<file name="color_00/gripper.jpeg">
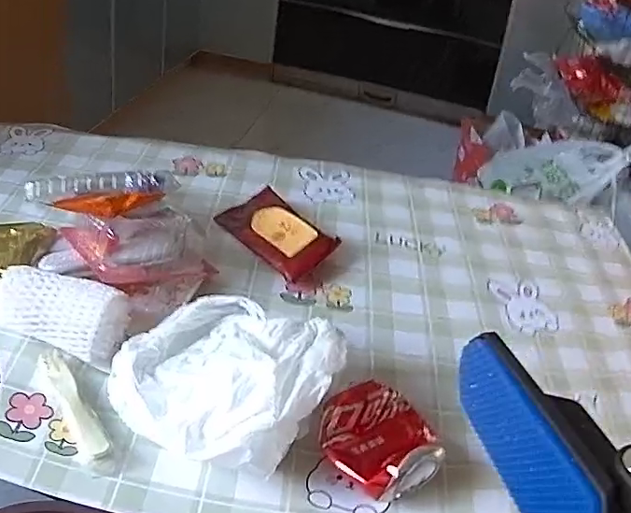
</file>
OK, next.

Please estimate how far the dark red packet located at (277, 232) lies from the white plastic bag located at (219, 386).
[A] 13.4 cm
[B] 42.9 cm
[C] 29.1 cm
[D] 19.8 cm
[C]
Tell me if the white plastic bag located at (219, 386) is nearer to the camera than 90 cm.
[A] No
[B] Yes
[B]
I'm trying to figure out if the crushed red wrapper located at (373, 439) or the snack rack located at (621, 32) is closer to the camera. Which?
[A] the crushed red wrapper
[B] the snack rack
[A]
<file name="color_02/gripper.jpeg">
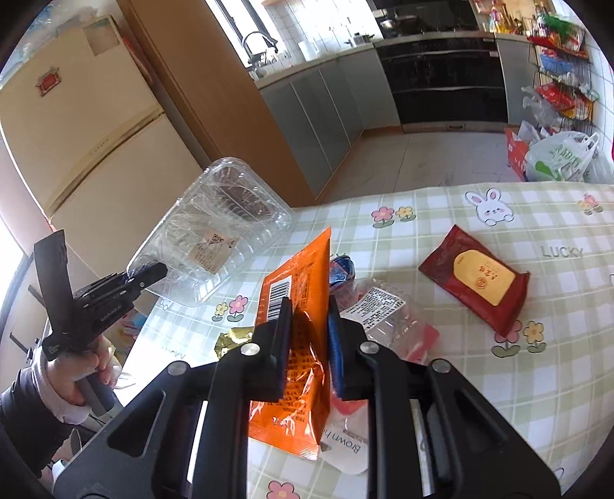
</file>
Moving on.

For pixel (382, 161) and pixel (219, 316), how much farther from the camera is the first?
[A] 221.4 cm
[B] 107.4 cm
[B]
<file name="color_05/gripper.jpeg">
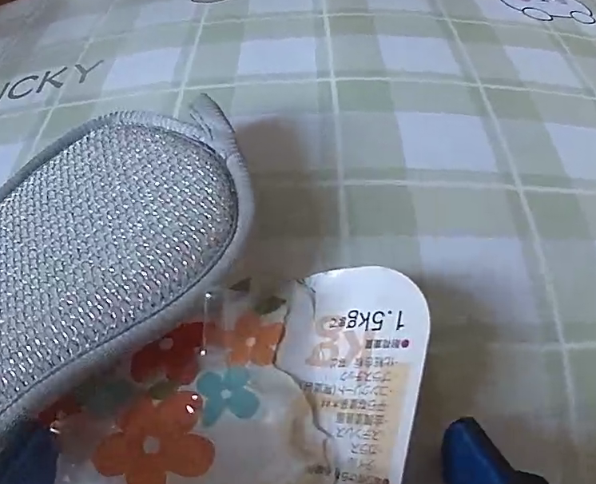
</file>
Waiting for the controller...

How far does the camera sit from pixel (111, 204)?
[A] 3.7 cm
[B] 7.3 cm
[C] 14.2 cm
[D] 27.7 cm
[C]
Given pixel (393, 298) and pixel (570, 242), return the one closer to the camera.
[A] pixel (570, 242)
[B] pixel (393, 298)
[B]
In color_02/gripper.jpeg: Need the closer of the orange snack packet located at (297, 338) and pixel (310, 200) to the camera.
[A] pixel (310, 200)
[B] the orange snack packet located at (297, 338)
[B]
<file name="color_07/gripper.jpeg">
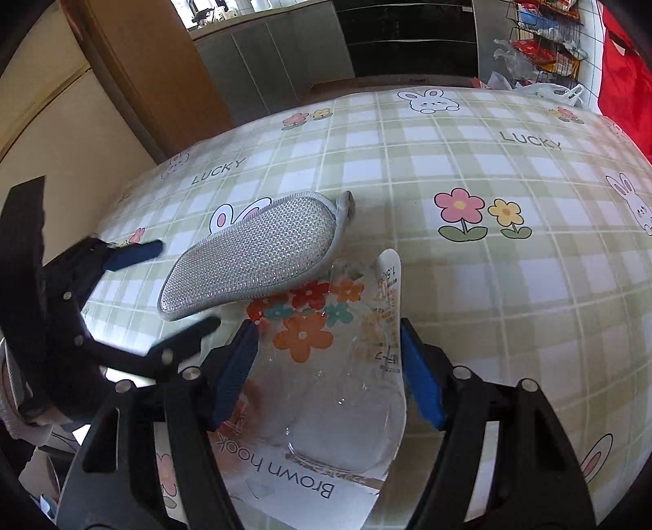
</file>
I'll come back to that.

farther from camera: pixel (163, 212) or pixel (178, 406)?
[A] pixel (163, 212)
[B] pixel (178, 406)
[A]
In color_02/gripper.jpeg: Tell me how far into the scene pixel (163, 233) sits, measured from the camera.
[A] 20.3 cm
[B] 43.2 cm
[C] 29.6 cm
[A]
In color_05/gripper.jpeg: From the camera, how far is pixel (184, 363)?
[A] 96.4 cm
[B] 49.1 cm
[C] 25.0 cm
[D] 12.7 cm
[D]
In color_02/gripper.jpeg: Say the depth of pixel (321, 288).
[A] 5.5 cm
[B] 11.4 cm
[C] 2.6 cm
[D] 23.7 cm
[B]
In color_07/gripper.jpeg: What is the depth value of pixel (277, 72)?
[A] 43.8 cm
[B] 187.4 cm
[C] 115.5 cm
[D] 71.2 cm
[C]
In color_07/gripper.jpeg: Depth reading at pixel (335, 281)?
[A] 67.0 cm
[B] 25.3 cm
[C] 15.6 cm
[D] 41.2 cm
[C]
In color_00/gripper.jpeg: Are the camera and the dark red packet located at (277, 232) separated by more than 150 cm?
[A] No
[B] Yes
[A]
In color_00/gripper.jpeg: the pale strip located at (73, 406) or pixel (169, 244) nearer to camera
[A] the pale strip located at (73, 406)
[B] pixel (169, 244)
[A]
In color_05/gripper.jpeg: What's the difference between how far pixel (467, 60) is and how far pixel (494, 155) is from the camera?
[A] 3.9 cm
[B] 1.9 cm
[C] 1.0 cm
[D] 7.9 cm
[A]
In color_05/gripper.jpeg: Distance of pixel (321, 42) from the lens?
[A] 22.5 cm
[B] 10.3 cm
[A]
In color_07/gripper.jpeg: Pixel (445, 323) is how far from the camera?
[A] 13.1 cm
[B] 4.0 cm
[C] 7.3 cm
[A]
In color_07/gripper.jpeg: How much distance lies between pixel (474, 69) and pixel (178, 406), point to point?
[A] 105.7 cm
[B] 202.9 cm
[B]
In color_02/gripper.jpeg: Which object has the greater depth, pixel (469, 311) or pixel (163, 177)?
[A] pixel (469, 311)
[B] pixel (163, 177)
[B]
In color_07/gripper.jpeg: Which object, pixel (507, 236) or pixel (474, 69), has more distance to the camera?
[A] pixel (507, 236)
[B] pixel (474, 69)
[B]
